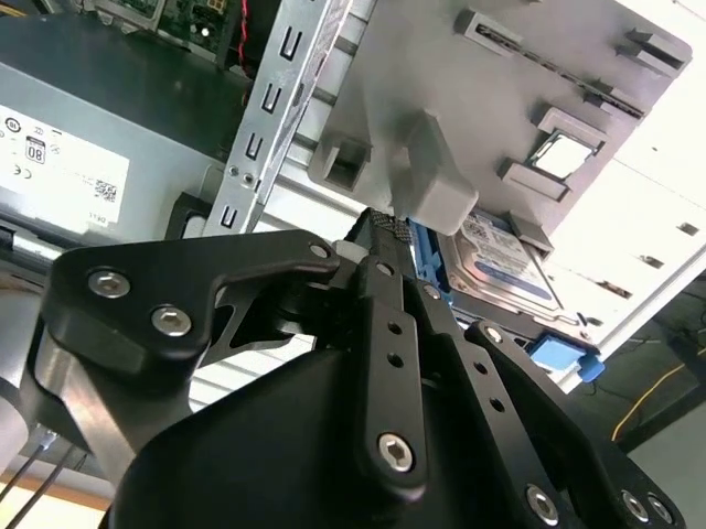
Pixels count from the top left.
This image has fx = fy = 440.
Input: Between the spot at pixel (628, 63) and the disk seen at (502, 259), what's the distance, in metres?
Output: 0.169 metres
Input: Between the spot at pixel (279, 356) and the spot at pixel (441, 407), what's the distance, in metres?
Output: 0.420 metres
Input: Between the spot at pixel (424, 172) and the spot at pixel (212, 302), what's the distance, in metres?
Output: 0.178 metres
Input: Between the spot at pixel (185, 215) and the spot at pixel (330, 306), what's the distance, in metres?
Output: 0.129 metres
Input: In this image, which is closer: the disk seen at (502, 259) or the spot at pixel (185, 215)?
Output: the spot at pixel (185, 215)
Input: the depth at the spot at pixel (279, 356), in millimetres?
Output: 489 millimetres
